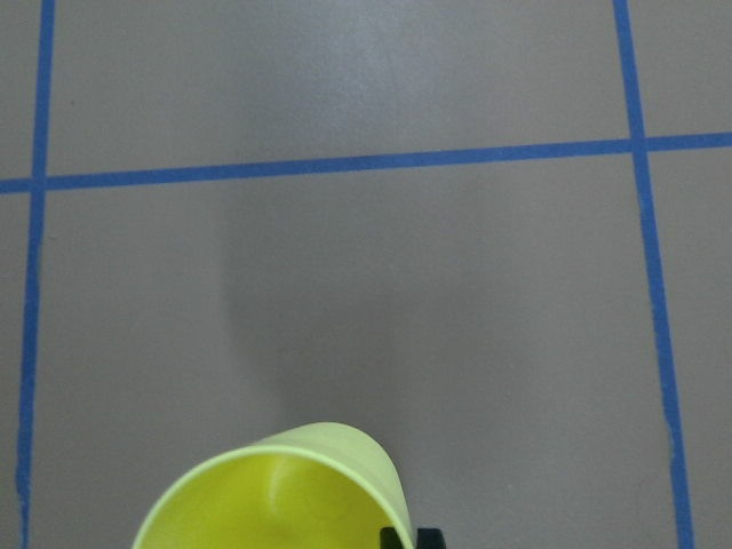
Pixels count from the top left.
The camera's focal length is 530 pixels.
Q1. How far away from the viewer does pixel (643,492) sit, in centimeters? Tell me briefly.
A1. 32.6 cm or so.

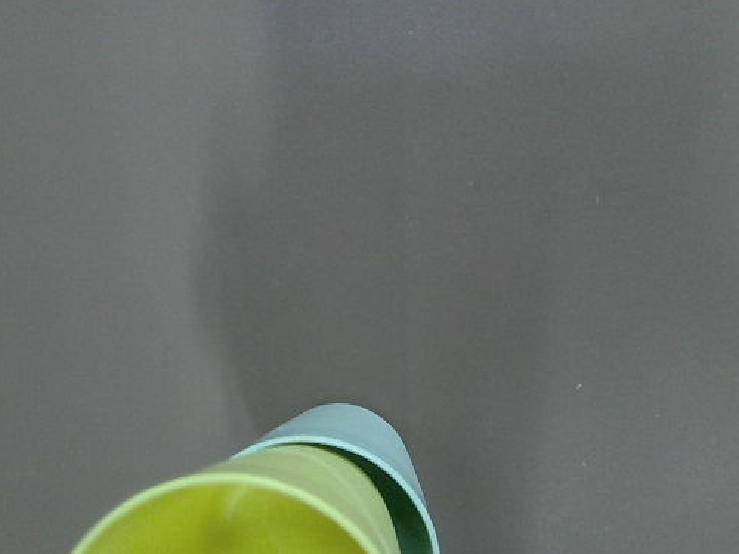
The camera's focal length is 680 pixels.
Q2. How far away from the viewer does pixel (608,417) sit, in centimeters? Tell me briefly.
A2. 28.0 cm or so.

